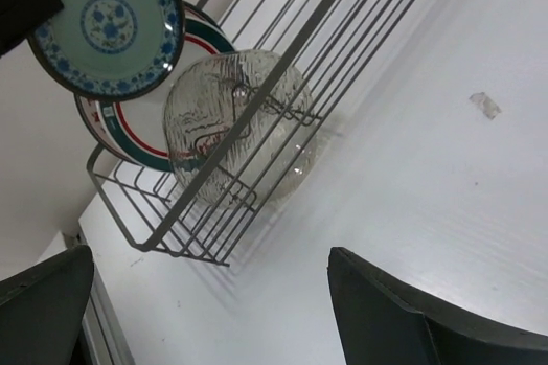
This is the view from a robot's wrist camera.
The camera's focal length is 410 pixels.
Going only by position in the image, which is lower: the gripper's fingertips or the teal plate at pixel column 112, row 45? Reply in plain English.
The gripper's fingertips are lower in the image.
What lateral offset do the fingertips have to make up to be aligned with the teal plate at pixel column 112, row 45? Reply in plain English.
Looks like 4.2 inches to the left.
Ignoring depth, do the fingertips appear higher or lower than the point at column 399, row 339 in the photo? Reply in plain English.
The fingertips are higher in the photo.
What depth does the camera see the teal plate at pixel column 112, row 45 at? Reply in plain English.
It's about 16.0 inches away.
